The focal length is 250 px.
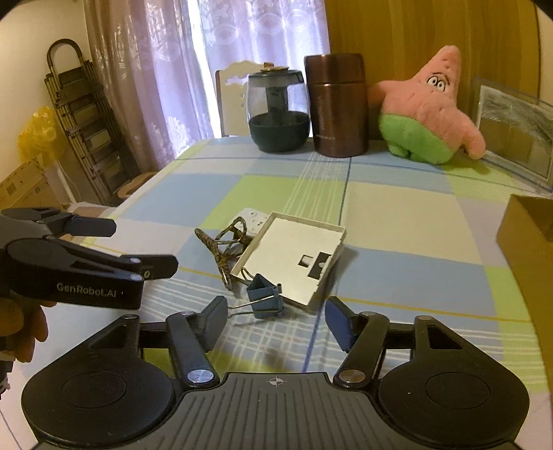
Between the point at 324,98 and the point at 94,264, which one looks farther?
the point at 324,98

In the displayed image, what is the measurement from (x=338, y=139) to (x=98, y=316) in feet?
1.471

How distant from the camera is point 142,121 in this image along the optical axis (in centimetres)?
157.8

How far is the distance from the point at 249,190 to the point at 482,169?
0.434 m

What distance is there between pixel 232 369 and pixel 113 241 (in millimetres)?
271

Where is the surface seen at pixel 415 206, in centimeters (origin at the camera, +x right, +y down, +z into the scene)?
(18.5, -4.3, 30.5)

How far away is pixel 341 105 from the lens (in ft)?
1.287

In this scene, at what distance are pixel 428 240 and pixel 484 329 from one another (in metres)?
0.123

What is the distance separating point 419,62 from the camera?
360 mm

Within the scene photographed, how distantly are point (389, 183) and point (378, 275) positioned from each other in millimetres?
187

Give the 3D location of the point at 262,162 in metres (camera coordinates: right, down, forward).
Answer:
(-0.023, -0.141, 0.463)

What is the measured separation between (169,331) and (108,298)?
0.055 metres

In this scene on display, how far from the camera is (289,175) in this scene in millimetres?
410

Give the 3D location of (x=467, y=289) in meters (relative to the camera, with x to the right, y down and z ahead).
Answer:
(0.185, 0.048, 0.196)

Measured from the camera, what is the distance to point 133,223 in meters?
0.360

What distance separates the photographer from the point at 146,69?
1.291 m

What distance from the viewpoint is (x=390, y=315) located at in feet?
0.641

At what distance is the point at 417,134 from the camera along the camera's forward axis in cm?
35.3

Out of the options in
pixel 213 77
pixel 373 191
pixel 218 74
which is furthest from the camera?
pixel 213 77

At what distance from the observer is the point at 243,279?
0.787 feet

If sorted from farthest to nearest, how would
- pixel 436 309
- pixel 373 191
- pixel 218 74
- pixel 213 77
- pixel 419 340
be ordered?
pixel 213 77
pixel 218 74
pixel 373 191
pixel 436 309
pixel 419 340

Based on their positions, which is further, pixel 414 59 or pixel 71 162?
pixel 71 162

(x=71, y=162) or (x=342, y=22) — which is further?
(x=71, y=162)
